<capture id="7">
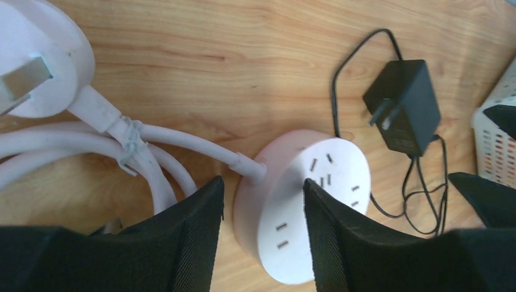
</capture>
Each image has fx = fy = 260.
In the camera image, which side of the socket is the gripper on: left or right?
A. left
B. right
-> A.
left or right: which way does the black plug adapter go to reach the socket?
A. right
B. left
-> B.
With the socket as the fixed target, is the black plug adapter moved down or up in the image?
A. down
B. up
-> A.
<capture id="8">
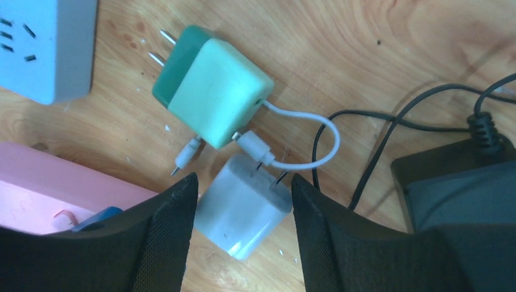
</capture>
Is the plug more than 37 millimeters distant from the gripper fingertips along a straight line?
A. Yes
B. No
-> A.
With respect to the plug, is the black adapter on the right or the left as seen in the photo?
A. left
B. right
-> B.
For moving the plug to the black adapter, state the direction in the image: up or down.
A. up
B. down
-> B.
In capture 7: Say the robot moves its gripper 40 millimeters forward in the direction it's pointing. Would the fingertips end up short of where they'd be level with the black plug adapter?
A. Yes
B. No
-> A.
